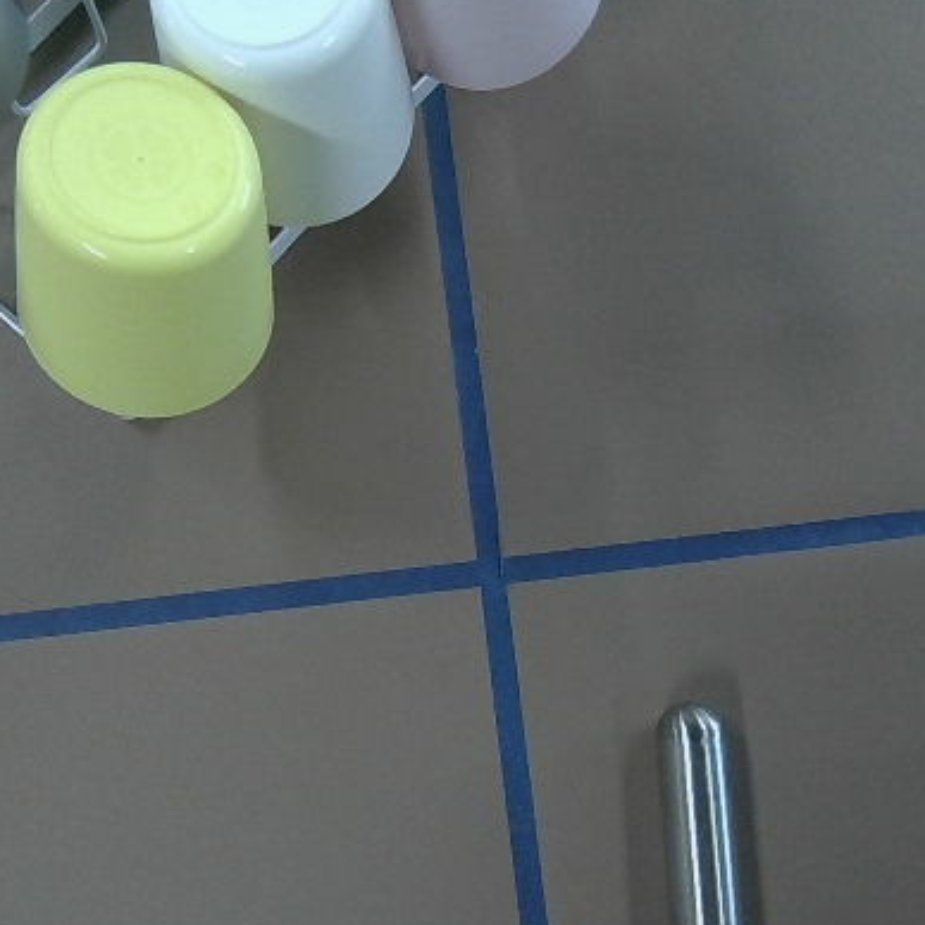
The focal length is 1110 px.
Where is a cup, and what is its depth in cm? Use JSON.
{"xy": [144, 299], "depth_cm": 27.1}
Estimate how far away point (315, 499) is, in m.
0.413
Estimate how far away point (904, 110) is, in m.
0.429
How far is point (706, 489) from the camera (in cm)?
41.4
